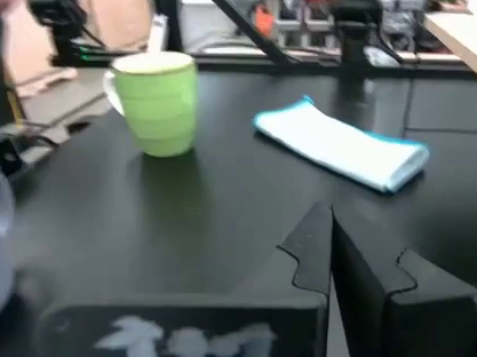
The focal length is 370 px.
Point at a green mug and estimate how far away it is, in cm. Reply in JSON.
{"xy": [149, 82], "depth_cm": 39.0}
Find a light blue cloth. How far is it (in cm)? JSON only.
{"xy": [380, 160], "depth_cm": 41.1}
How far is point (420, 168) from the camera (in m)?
0.42
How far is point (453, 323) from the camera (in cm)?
3.7
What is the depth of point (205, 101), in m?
0.62
